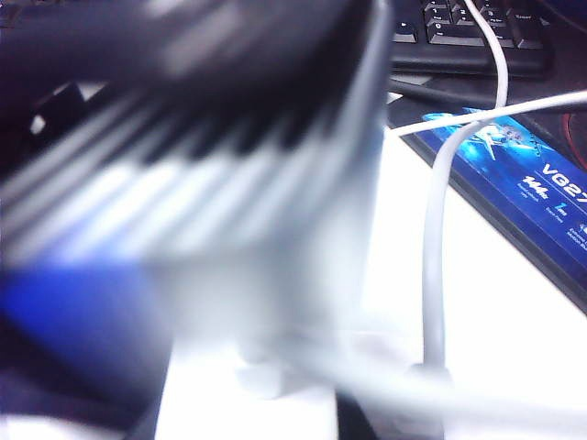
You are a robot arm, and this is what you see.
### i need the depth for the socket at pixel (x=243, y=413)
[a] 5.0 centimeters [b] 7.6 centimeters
[b]

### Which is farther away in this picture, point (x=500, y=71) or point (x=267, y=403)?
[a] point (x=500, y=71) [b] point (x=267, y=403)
[a]

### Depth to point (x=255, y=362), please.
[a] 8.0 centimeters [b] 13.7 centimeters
[a]

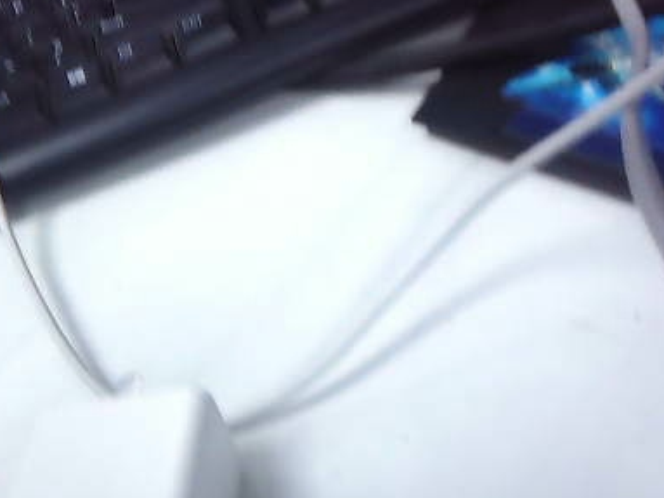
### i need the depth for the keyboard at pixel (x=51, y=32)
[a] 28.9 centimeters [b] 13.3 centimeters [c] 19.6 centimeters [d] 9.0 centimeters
[a]

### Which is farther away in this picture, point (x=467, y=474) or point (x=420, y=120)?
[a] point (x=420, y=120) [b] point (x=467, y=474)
[a]

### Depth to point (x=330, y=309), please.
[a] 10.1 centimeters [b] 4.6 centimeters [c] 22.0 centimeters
[c]

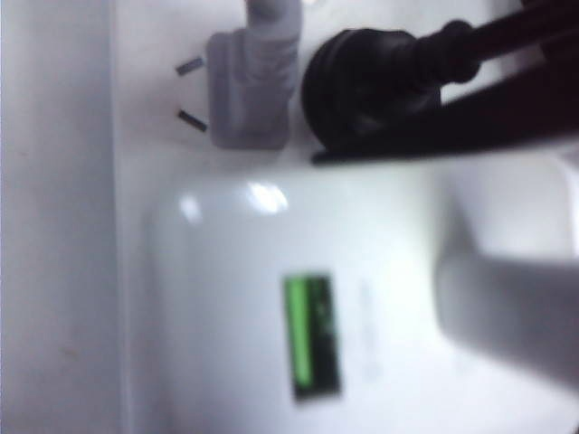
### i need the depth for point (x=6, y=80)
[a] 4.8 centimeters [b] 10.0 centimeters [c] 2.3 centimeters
[b]

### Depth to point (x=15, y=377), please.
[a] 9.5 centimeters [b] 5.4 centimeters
[a]

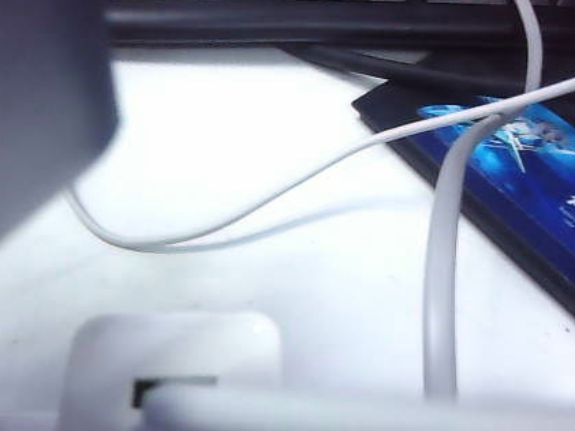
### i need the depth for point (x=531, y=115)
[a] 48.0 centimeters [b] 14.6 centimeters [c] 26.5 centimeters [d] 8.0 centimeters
[c]

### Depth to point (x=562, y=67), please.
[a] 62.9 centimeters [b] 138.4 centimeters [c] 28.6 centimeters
[c]

